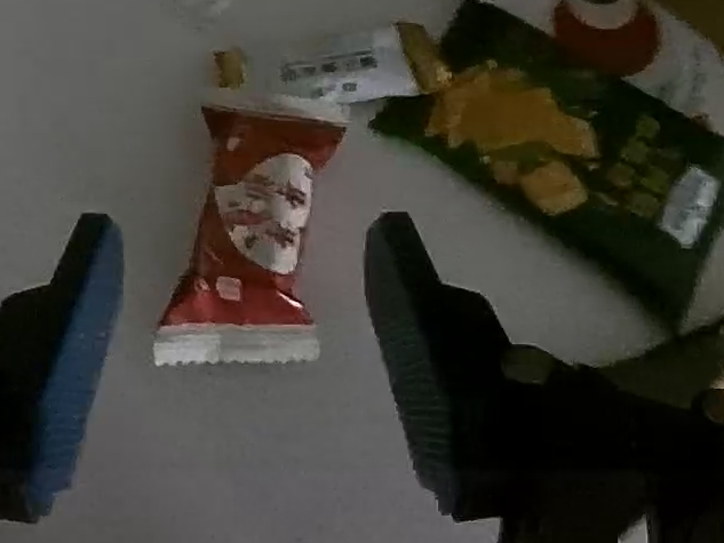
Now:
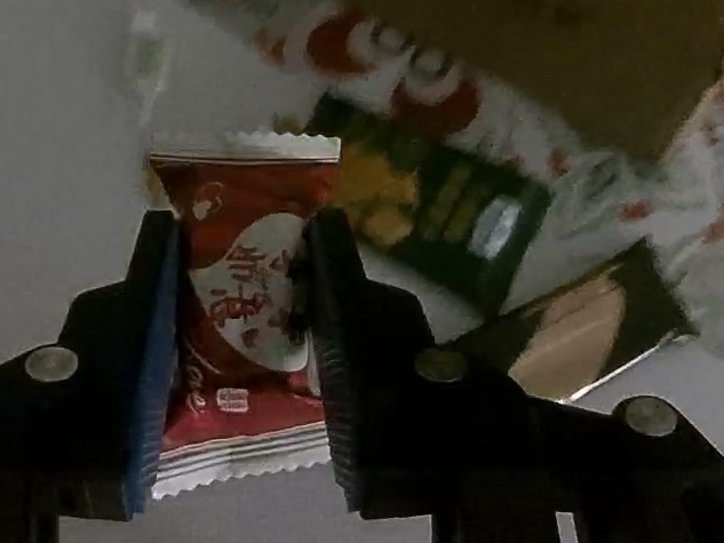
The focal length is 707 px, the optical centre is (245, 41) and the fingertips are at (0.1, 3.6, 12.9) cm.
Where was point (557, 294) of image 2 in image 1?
out of view
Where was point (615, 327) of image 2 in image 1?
out of view
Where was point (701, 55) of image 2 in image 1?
out of view
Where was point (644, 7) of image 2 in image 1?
out of view
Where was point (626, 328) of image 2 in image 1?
out of view
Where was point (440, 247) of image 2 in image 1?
[621, 222]
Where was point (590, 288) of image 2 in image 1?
out of view
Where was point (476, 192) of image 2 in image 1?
[667, 155]
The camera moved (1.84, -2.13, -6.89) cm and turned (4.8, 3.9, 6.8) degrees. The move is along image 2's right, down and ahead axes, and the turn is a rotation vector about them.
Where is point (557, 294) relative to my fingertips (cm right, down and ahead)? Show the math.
Match in image 1: out of view, so can't triangulate
Depth by eye ≈ 18.9 cm
Right of the camera ≈ 9.4 cm
Down from the camera ≈ 7.6 cm
From the fingertips = (right, down, depth) - fingertips = (9.4, 7.6, 18.9) - (0.1, 3.6, 12.9) = (9.3, 4.0, 6.0) cm
If I closed now, would that point be between the fingertips? no
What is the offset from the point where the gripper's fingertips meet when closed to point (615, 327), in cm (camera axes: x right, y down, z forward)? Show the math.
Match in image 1: out of view, so can't triangulate
Depth by eye ≈ 17.8 cm
Right of the camera ≈ 11.1 cm
Down from the camera ≈ 8.6 cm
From the fingertips = (right, down, depth) - fingertips = (11.1, 8.6, 17.8) - (0.1, 3.6, 12.9) = (11.0, 5.0, 4.9) cm
If I closed now, would that point be between the fingertips? no
